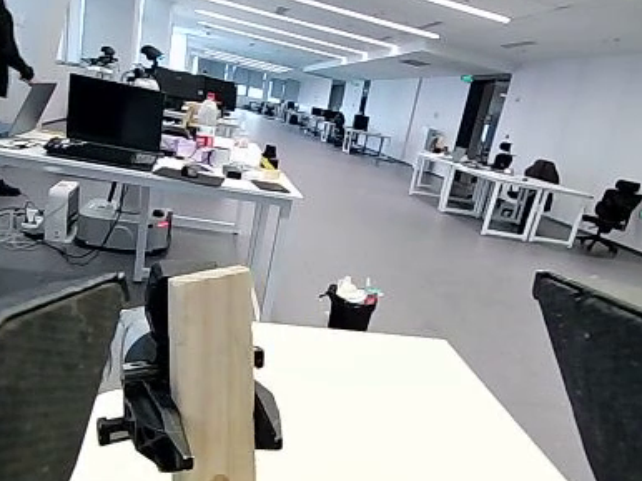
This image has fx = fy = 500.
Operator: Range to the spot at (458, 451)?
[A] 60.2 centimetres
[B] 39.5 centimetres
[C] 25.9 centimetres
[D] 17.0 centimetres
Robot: [A] 60.2 centimetres
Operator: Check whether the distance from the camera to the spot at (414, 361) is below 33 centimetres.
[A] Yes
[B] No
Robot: [B] No
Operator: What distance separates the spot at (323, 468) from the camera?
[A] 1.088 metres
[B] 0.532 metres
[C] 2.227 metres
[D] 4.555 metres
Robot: [B] 0.532 metres
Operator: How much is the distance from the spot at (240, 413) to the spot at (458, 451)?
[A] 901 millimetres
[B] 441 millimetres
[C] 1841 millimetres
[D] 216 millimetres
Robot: [B] 441 millimetres
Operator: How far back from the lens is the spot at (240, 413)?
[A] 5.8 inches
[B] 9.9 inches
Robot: [B] 9.9 inches
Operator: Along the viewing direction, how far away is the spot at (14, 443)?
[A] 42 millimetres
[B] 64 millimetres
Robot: [B] 64 millimetres
